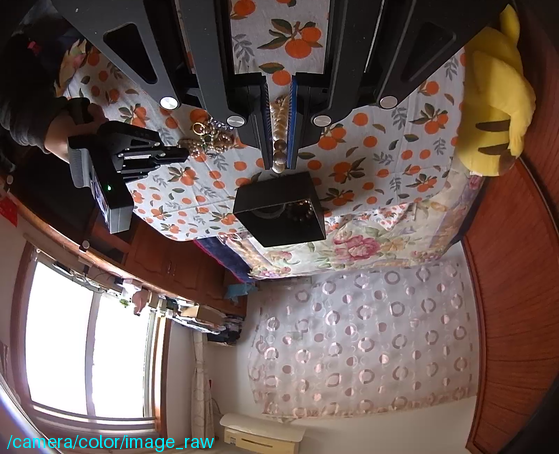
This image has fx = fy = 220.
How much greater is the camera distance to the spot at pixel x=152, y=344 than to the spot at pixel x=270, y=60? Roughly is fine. 1.35 meters.
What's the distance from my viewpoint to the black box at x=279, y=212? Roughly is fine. 0.39 meters.
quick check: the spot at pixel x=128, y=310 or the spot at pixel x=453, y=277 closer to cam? The spot at pixel x=128, y=310.
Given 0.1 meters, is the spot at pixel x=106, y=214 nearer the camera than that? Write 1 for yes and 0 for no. 0
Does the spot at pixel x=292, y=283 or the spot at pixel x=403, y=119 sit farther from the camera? The spot at pixel x=292, y=283.
